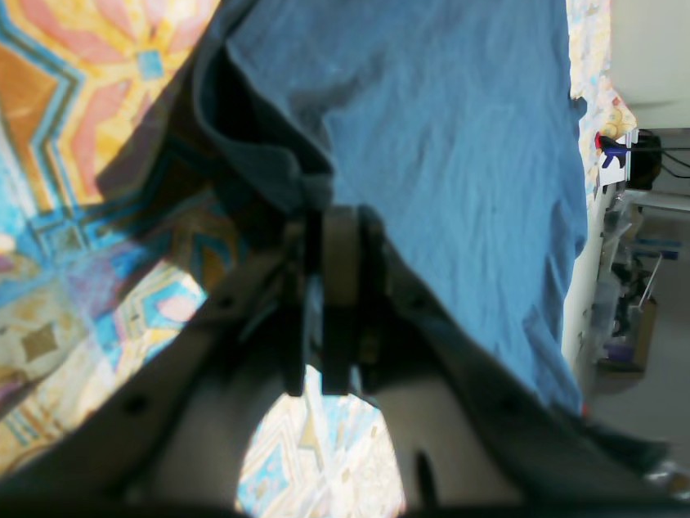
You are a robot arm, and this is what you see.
Prompt: Does the point at (131,346) sit beyond the 50 millimeters mark from the camera?
Response: Yes.

Prompt: What depth would a depth sensor at the camera report for the point at (459,37) (millimetres)? Tell me briefly.
Response: About 267 millimeters from the camera.

Prompt: Give me the depth of the point at (332,87). (in millimetres) Tell me briefly.
Response: 187 millimeters or so.

Prompt: Which is the far one, the point at (638,331) or the point at (333,339)? Tell me briefly.
Response: Looks like the point at (638,331).

